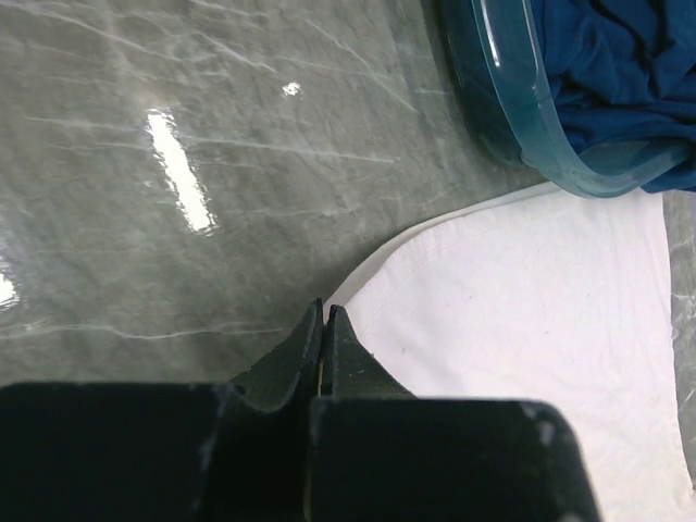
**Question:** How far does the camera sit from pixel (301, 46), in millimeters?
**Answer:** 245

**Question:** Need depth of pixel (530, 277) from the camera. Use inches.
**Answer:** 13.6

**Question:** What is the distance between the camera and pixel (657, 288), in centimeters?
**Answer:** 44.6

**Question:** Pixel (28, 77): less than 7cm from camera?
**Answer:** no

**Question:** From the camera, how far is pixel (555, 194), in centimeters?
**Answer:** 35.5

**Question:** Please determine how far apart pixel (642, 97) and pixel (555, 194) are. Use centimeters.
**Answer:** 8.9

